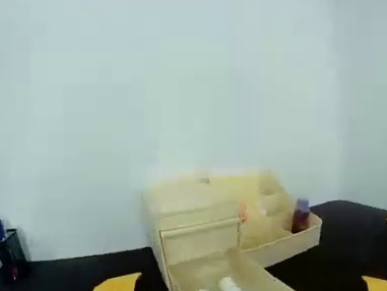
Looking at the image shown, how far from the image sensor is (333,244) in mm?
371

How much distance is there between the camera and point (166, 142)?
49.3cm

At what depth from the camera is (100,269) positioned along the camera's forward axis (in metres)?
0.37

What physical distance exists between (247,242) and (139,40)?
51.6cm

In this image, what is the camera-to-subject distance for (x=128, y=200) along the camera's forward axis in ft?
1.53

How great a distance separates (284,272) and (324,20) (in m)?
0.91

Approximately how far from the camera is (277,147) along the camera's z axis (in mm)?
595

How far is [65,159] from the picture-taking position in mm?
419

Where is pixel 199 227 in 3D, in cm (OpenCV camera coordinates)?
(0.6, 11.7, 29.6)

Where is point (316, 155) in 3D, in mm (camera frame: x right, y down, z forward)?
(417, 23, 652)

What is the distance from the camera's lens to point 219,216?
30.9cm

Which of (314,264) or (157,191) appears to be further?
(157,191)

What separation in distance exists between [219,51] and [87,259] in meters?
0.60

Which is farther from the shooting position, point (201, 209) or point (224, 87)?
point (224, 87)

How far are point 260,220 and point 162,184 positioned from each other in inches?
9.46

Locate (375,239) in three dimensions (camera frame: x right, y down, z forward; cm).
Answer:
(42.9, 21.6, 34.0)

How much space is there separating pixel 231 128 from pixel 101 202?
1.179 ft

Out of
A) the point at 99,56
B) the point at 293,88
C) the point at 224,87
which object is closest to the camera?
the point at 99,56

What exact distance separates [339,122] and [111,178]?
2.606 feet

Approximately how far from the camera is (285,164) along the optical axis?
0.61 meters

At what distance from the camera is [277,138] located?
59.3 cm

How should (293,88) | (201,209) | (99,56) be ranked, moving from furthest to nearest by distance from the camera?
1. (293,88)
2. (99,56)
3. (201,209)

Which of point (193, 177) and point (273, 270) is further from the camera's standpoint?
point (193, 177)
